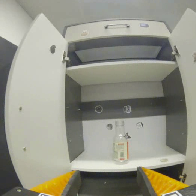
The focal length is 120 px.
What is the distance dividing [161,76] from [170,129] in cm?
34.0

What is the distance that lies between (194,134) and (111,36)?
57.3 centimetres

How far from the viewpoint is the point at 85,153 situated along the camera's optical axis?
62.3 cm

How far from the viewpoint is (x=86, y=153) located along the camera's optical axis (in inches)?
25.17

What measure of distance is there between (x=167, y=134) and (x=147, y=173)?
23.86 inches

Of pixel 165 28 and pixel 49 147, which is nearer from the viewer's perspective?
pixel 49 147

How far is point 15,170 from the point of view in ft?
0.542

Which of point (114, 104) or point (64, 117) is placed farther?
point (114, 104)

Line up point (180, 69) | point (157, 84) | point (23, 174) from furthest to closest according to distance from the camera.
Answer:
point (157, 84)
point (180, 69)
point (23, 174)

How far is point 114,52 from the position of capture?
2.062 feet

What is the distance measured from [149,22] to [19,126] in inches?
28.85

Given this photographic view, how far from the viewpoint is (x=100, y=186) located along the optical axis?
0.473 metres

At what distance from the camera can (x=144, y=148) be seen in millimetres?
620

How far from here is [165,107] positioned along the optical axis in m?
0.641

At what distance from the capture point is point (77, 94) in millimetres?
679

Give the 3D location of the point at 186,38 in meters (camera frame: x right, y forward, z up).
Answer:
(0.307, 0.291, 0.259)

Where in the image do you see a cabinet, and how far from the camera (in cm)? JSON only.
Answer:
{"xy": [116, 31], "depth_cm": 48.7}

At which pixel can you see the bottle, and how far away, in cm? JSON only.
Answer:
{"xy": [121, 147], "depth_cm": 43.2}

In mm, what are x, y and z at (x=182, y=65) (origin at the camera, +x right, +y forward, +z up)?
(324, 369, 157)
